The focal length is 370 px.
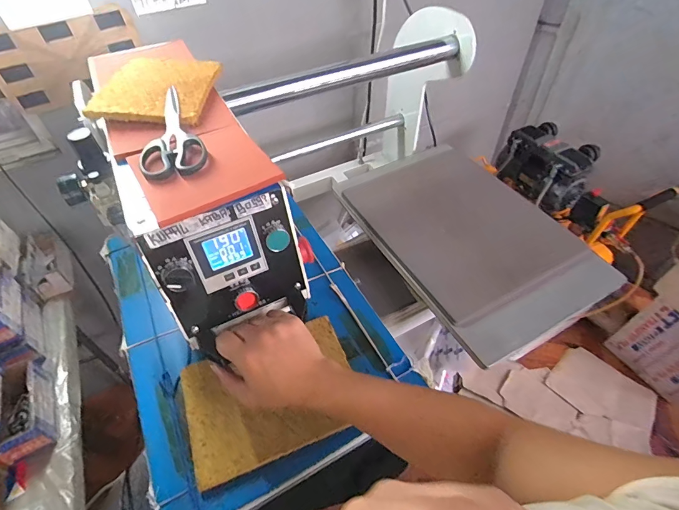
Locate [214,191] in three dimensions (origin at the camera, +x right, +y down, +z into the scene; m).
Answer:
(-0.128, -0.065, 0.381)

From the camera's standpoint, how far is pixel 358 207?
954 mm

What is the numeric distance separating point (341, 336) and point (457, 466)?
0.974 ft

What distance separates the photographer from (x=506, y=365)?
1.61 metres

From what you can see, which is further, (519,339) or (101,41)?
(101,41)

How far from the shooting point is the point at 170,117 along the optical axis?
1.483 feet

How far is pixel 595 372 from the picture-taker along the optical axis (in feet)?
5.30

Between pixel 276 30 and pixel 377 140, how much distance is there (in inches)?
21.78

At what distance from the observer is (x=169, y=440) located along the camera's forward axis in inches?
21.03

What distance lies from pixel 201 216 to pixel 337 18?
92.7cm

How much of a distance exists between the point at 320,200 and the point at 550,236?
37.74 inches

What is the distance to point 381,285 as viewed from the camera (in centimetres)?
94.9

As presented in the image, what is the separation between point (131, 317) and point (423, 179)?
0.78 metres

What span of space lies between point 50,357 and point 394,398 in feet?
2.77

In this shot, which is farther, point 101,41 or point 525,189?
point 525,189

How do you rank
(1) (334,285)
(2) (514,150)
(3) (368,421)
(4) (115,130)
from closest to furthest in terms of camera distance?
1. (3) (368,421)
2. (4) (115,130)
3. (1) (334,285)
4. (2) (514,150)

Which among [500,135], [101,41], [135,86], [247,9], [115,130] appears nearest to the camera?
[115,130]

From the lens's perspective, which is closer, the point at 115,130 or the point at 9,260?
the point at 115,130

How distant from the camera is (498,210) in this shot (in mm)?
927

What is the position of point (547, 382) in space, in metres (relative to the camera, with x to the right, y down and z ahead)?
(0.876, 0.536, 1.572)

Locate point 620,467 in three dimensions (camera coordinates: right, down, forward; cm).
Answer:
(21.3, 16.1, 28.3)

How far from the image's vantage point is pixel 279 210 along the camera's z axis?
407mm

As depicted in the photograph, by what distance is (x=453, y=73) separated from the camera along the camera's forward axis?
0.91 meters
